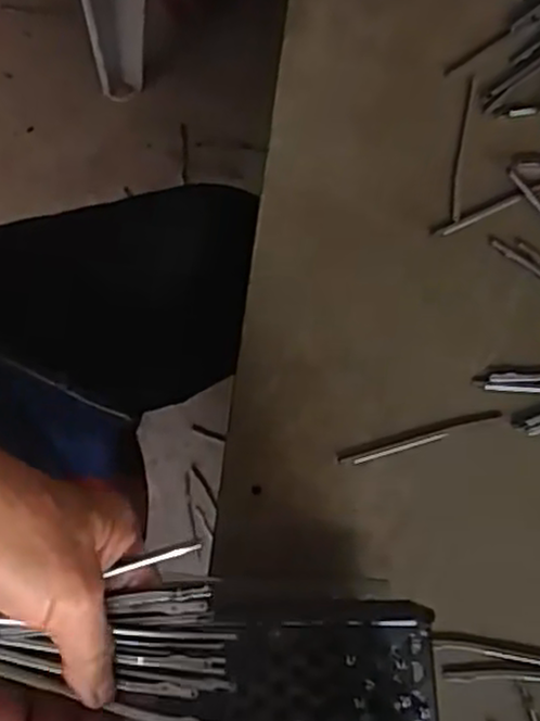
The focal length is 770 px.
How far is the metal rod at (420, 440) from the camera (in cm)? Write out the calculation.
Opposite edges: (338, 462), (501, 412)
True span ≈ 10.3 cm
Span in the image = √((501 - 338)² + (462 - 412)²) = 170 px
Distance = focal length · true span / span in the image = 770 · 10.3 / 170 = 46.7 cm
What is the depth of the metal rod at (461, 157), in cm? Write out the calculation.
Opposite edges: (471, 76), (453, 222)
True span ≈ 9.9 cm
Span in the image = √((471 - 453)² + (222 - 76)²) = 147 px
Distance = focal length · true span / span in the image = 770 · 9.9 / 147 = 51.9 cm
